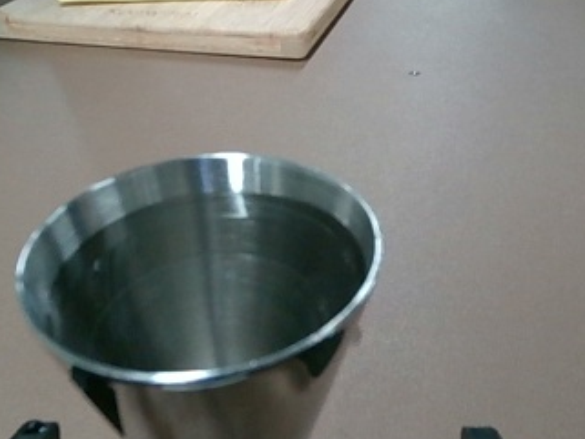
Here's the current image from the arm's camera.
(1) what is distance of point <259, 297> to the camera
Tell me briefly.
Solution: Close to 5.0 inches.
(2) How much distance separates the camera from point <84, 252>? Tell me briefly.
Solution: That's 4.6 inches.
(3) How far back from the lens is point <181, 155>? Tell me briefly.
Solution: About 13.8 inches.
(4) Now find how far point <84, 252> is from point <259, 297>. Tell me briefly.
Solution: Roughly 1.2 inches.
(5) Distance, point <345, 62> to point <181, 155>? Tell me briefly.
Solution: Close to 5.7 inches.
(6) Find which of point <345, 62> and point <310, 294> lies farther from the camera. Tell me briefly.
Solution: It's point <345, 62>.
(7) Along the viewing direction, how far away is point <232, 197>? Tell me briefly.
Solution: It's 4.8 inches away.
